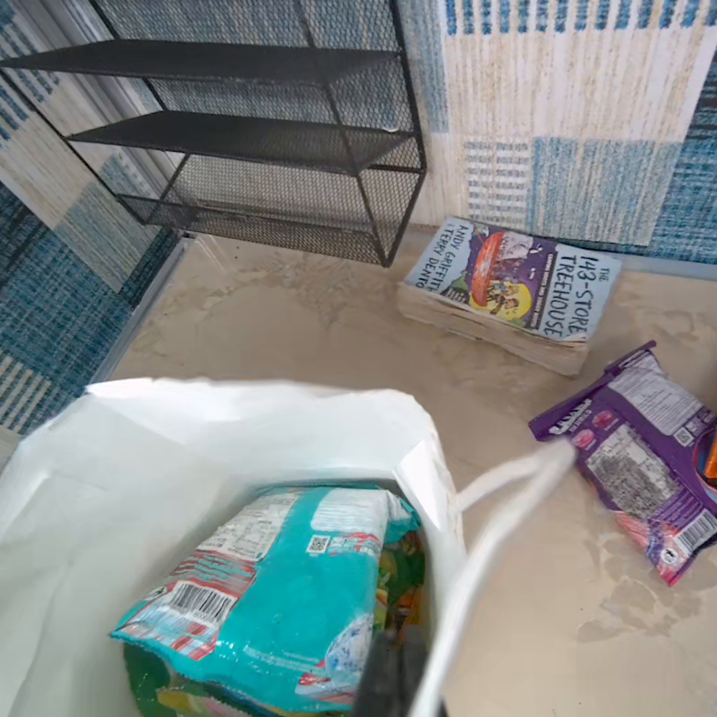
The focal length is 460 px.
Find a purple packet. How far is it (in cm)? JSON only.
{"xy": [640, 428], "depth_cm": 37.1}
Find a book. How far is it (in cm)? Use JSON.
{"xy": [513, 290], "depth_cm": 46.1}
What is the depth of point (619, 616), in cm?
34.8
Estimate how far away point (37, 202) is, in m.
0.53
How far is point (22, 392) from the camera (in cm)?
55.6
